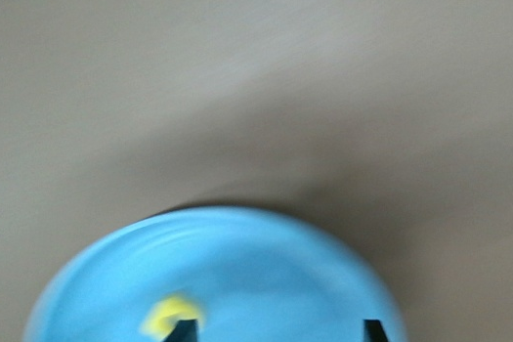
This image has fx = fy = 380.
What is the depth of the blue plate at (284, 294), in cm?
22.1
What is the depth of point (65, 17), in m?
0.180
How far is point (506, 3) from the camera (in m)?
0.188
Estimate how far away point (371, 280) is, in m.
0.219
